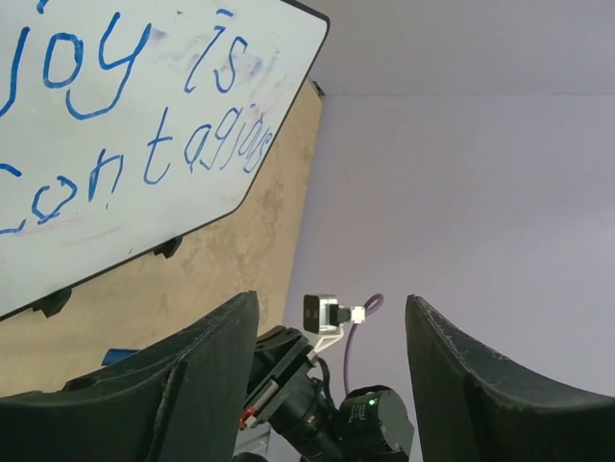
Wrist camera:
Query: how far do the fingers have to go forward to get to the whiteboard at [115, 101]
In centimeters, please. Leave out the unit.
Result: 17.6
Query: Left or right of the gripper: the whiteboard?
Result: left
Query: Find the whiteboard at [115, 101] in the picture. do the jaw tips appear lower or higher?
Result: lower
